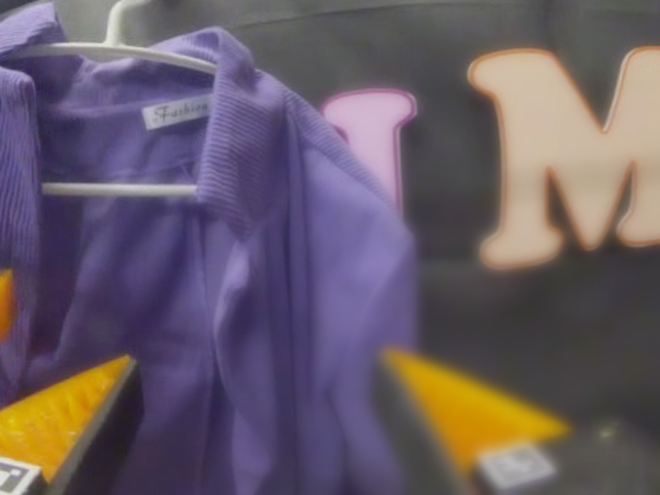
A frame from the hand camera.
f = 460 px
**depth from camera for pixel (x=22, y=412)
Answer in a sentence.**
Pixel (x=22, y=412) has a depth from the camera of 9.0 cm.

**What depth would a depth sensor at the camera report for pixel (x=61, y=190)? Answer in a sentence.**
The distance from the camera to pixel (x=61, y=190) is 20.8 cm.

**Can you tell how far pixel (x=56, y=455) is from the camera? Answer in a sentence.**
The distance between the lens and pixel (x=56, y=455) is 7.7 cm.

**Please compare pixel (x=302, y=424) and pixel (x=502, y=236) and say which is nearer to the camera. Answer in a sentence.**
Of pixel (x=502, y=236) and pixel (x=302, y=424), the one nearer the lens is pixel (x=302, y=424).

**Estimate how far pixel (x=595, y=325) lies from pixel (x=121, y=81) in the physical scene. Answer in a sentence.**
Between pixel (x=121, y=81) and pixel (x=595, y=325), the distance is 62.3 cm.

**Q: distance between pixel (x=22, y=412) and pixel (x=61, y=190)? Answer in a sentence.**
A straight line from pixel (x=22, y=412) to pixel (x=61, y=190) would be 16.1 cm long.

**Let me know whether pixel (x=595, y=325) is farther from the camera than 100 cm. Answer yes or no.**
No

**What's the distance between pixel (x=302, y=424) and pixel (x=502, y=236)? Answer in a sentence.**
The direct distance between pixel (x=302, y=424) and pixel (x=502, y=236) works out to 36.2 cm.

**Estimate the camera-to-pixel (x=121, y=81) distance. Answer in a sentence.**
The camera sees pixel (x=121, y=81) at a depth of 23.7 cm.

